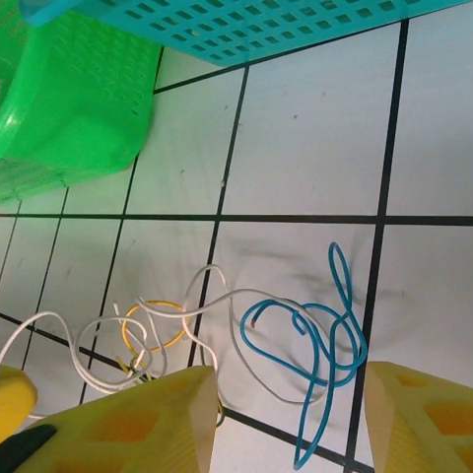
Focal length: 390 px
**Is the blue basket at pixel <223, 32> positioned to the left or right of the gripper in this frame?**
left

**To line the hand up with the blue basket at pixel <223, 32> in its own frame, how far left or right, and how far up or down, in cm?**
left 3.2 cm, up 8.0 cm

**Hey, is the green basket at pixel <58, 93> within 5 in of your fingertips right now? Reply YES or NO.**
NO

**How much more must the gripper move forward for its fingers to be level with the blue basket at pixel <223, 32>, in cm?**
15.7 cm

